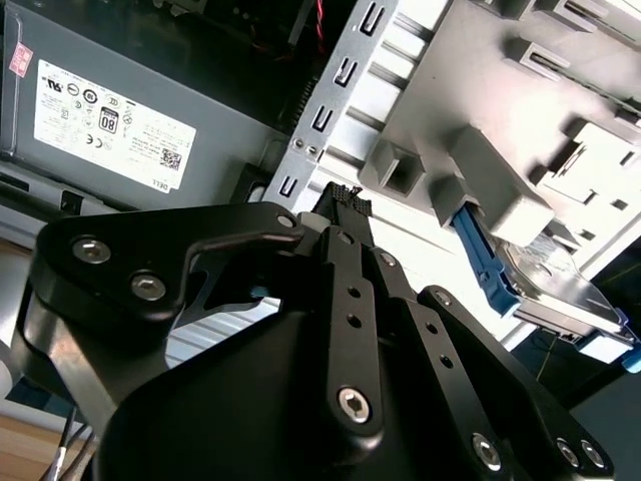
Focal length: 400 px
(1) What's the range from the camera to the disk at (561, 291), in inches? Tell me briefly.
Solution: About 10.6 in from the camera.
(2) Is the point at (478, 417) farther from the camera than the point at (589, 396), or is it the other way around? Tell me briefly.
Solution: The point at (589, 396) is further away.
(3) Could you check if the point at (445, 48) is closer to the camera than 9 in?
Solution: No.
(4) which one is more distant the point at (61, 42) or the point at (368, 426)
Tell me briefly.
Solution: The point at (61, 42) is deeper.
